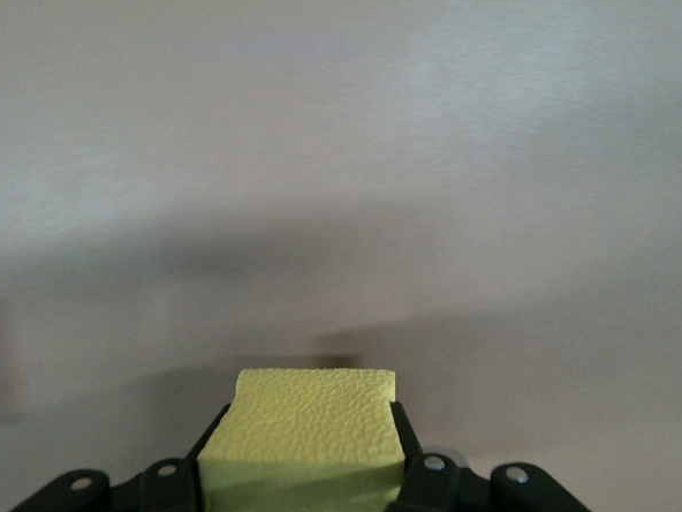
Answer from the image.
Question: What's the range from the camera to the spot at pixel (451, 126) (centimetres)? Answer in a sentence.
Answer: Looking through the camera, the spot at pixel (451, 126) is about 18.3 centimetres away.

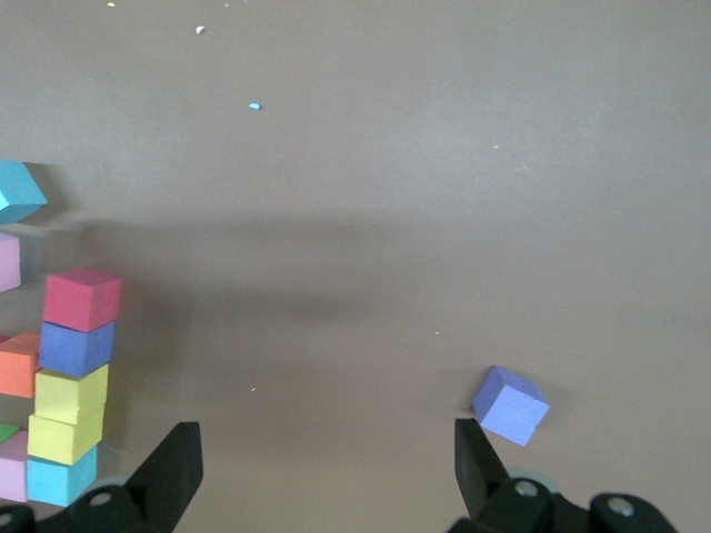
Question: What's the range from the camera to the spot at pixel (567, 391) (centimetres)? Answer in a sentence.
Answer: Looking through the camera, the spot at pixel (567, 391) is about 54.0 centimetres away.

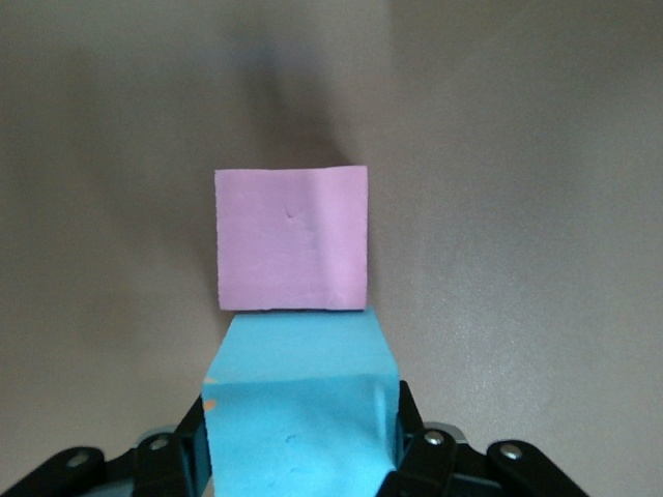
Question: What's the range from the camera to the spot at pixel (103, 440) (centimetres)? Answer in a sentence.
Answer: Looking through the camera, the spot at pixel (103, 440) is about 24.1 centimetres away.

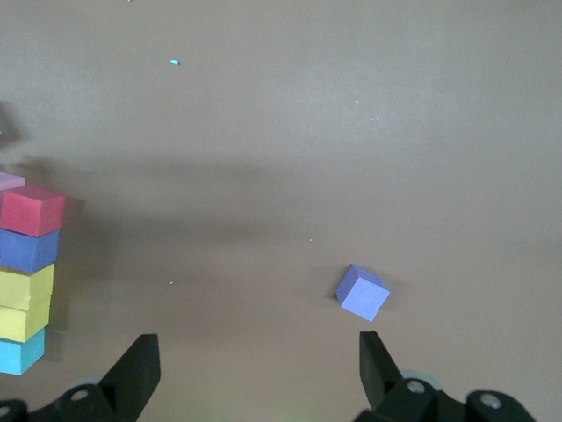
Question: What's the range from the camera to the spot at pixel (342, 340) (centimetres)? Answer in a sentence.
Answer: Looking through the camera, the spot at pixel (342, 340) is about 62.1 centimetres away.

